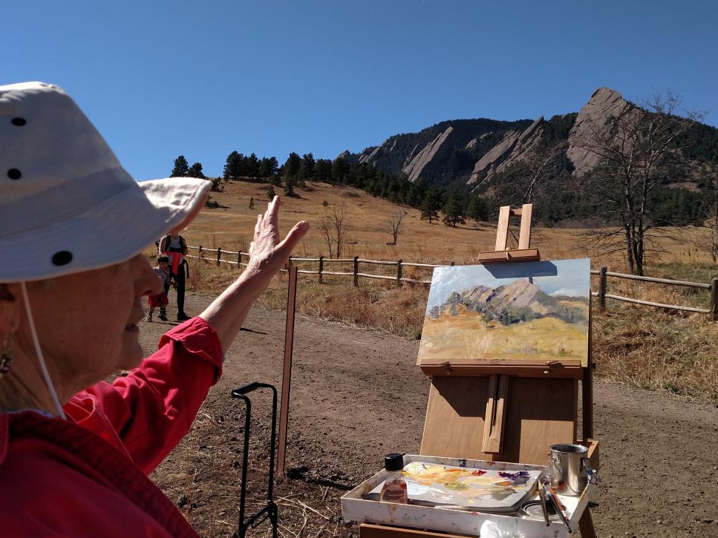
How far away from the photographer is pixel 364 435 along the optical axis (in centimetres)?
586

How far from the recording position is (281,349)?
976 centimetres

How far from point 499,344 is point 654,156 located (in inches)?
659

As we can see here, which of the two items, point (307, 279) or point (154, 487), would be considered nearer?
point (154, 487)

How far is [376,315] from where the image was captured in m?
12.7

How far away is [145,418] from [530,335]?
2303 mm

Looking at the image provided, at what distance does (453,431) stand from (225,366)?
5623mm

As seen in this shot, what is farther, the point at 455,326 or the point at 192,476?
the point at 192,476

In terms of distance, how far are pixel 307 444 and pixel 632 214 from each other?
585 inches

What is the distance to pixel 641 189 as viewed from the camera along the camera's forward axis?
1843cm

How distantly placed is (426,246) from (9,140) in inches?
1613

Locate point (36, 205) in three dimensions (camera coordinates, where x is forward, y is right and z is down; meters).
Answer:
(0.94, -0.48, -0.09)

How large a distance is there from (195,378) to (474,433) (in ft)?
6.15

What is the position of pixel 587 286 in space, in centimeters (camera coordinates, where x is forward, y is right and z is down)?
(348, 131, 10)

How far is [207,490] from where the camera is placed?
4.43m

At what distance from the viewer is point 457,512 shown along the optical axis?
2.12m

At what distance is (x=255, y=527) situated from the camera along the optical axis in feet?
12.8

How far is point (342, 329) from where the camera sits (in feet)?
39.2

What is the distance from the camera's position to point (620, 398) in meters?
7.26

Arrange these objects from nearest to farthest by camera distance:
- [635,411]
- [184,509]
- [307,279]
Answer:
[184,509], [635,411], [307,279]

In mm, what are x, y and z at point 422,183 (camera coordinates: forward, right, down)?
(78140, 8043, -10833)

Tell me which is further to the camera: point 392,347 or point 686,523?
point 392,347

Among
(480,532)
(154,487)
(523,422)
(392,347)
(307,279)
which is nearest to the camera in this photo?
(154,487)
